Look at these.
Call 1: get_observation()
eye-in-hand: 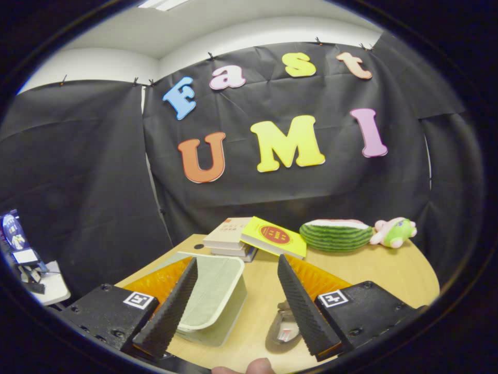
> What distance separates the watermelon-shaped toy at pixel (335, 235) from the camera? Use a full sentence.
Relative to the camera, the watermelon-shaped toy at pixel (335, 235) sits at a depth of 515 mm.
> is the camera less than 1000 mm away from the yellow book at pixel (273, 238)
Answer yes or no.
Yes.
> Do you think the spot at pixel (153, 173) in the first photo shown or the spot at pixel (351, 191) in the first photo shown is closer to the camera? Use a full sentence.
For the spot at pixel (153, 173) in the first photo shown versus the spot at pixel (351, 191) in the first photo shown, closer to the camera is the spot at pixel (351, 191) in the first photo shown.
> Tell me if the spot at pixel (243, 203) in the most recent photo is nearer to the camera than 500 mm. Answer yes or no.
No.
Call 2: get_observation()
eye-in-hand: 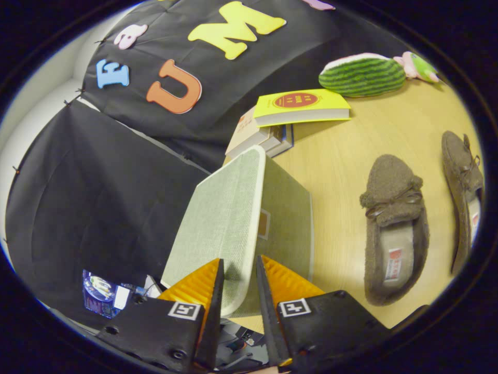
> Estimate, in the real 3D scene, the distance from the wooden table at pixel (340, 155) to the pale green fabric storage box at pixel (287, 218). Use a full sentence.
The segment joining the wooden table at pixel (340, 155) and the pale green fabric storage box at pixel (287, 218) has a length of 230 mm.
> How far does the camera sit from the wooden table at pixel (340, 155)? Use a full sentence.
The distance from the camera to the wooden table at pixel (340, 155) comes out to 326 mm.
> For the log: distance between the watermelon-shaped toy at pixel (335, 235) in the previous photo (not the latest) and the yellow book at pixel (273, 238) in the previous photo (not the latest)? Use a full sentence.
The segment joining the watermelon-shaped toy at pixel (335, 235) in the previous photo (not the latest) and the yellow book at pixel (273, 238) in the previous photo (not the latest) has a length of 233 mm.
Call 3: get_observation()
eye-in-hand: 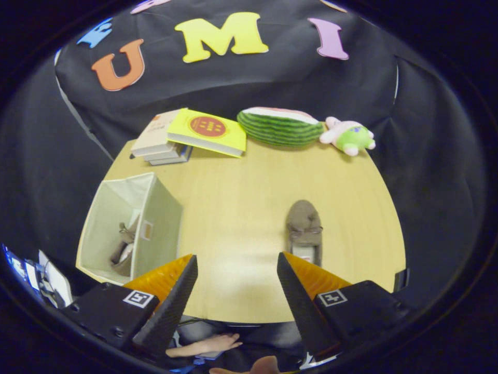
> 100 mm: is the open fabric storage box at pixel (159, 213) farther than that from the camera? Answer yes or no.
Yes.
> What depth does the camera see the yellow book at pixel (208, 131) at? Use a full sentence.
The yellow book at pixel (208, 131) lies at roughly 516 mm from the camera.
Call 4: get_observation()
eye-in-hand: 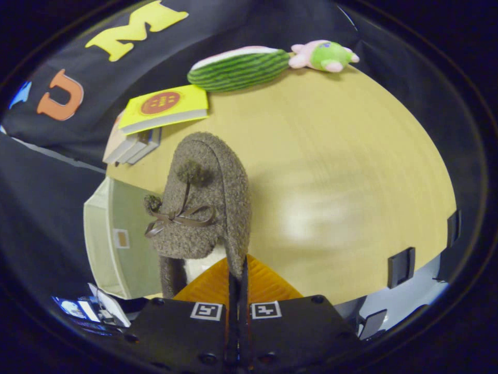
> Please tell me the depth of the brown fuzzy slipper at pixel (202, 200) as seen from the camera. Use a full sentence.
From the lens, the brown fuzzy slipper at pixel (202, 200) is about 127 mm away.
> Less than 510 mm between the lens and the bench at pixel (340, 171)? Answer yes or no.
Yes.
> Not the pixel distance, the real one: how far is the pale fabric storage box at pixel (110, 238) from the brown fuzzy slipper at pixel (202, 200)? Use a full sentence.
The direct distance between the pale fabric storage box at pixel (110, 238) and the brown fuzzy slipper at pixel (202, 200) works out to 222 mm.
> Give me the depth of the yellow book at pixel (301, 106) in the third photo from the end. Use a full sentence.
The yellow book at pixel (301, 106) in the third photo from the end lies at roughly 375 mm from the camera.
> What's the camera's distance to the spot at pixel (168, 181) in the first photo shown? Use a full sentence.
The spot at pixel (168, 181) in the first photo shown lies at roughly 989 mm from the camera.
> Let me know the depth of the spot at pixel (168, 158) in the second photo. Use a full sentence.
The spot at pixel (168, 158) in the second photo lies at roughly 934 mm from the camera.
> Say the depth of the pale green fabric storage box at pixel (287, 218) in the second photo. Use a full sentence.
The estimated depth of the pale green fabric storage box at pixel (287, 218) in the second photo from the camera is 210 mm.
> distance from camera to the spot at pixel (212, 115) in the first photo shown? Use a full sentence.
The spot at pixel (212, 115) in the first photo shown has a depth from the camera of 861 mm.
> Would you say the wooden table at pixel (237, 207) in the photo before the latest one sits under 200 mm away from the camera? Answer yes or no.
No.
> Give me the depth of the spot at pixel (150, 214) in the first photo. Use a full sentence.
Measured from the camera, the spot at pixel (150, 214) in the first photo is 948 mm away.
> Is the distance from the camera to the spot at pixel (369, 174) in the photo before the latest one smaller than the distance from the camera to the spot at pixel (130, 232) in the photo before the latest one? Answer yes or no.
No.
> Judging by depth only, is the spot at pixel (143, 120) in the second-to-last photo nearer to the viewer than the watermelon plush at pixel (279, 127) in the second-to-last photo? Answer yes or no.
No.
